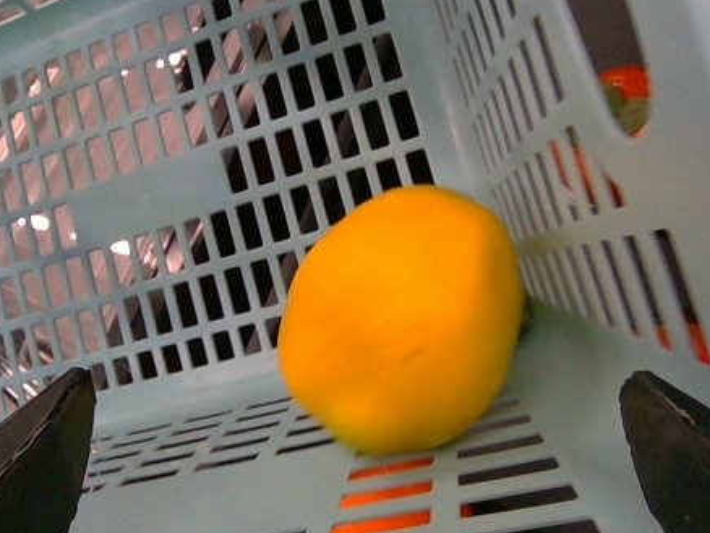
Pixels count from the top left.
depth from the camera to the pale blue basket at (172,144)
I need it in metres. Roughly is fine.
0.31 metres

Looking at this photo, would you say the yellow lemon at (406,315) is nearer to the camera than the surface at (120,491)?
yes

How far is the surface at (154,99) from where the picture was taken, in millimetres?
309 millimetres

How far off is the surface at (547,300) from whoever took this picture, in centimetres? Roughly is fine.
23 centimetres

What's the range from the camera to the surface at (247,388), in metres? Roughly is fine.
0.30 metres

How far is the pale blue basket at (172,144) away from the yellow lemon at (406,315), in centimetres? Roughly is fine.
19 centimetres

